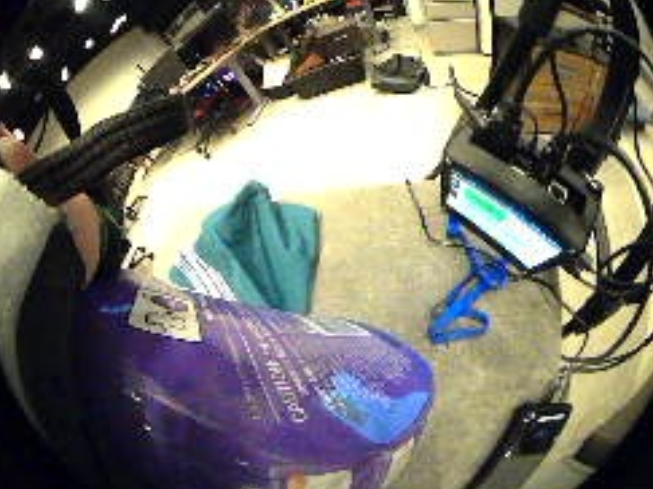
Please report the distance between the lens and the spot at <305, 116>. Measure in meters.

1.4 metres

Looking at this photo, what's the depth of the spot at <272, 103>? Measure in meters.

1.8 metres

What is the depth value of the spot at <433, 90>? Measure in meters.

1.0 metres

